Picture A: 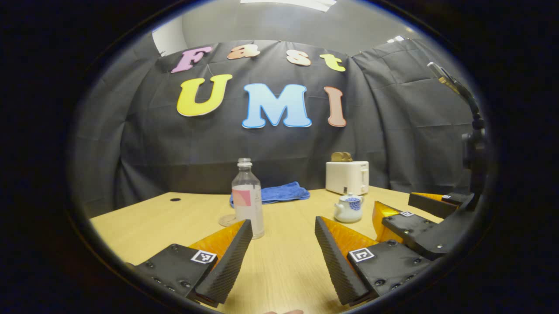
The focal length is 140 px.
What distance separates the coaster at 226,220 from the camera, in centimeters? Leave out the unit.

38.0

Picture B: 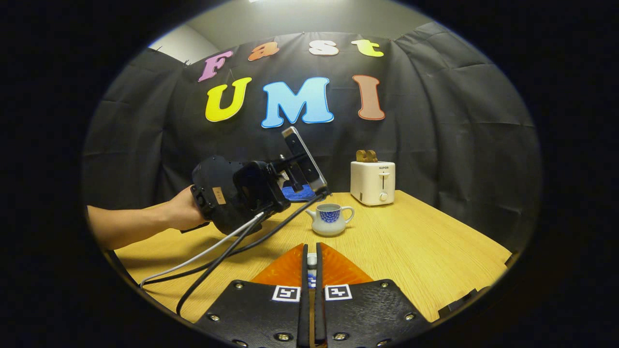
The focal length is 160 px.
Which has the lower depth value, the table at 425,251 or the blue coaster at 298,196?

table

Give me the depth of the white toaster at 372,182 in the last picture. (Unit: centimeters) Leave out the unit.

49.7

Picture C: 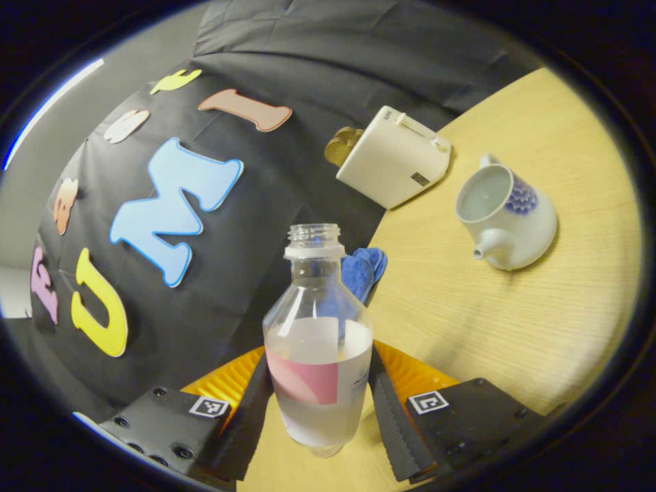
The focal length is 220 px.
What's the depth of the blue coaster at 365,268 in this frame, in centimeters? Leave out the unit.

41.2

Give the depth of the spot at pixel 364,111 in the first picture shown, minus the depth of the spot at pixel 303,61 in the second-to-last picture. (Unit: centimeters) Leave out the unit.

14.6

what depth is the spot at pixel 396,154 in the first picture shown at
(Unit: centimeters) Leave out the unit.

62.3

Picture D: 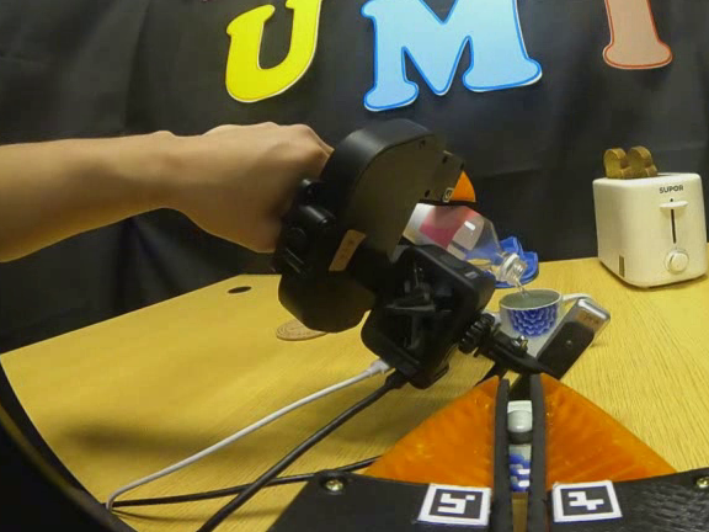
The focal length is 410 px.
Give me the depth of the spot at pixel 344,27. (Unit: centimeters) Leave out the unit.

72.5

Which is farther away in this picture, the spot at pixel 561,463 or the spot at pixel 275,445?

spot at pixel 275,445

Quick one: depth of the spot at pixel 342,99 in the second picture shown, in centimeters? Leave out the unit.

68.9

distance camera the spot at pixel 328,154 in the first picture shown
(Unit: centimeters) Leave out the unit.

77.9

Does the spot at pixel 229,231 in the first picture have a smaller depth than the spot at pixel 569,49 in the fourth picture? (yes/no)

yes

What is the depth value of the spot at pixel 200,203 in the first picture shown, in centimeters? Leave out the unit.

52.6

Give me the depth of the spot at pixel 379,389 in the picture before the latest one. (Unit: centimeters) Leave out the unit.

8.6

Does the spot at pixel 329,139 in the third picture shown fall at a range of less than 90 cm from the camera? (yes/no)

yes

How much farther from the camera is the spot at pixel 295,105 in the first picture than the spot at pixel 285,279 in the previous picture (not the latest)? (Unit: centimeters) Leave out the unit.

24.4

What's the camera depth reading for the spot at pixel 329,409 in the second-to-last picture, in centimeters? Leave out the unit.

9.2

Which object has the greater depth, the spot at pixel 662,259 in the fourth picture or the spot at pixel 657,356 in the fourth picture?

spot at pixel 662,259 in the fourth picture

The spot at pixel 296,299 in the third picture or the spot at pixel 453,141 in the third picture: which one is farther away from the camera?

spot at pixel 453,141 in the third picture

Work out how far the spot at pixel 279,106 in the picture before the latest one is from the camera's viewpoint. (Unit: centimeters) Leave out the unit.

52.5

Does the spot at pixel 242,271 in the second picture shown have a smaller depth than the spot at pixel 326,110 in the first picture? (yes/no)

yes

